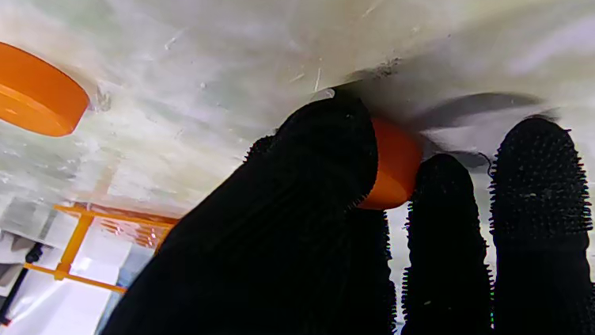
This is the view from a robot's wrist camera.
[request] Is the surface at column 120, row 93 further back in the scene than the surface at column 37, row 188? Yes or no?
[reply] No.
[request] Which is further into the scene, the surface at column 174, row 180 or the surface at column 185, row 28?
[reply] The surface at column 174, row 180.
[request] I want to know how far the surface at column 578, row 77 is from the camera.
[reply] 7.6 cm.
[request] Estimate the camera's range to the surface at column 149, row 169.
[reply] 20.9 cm.
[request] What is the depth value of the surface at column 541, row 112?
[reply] 8.9 cm.
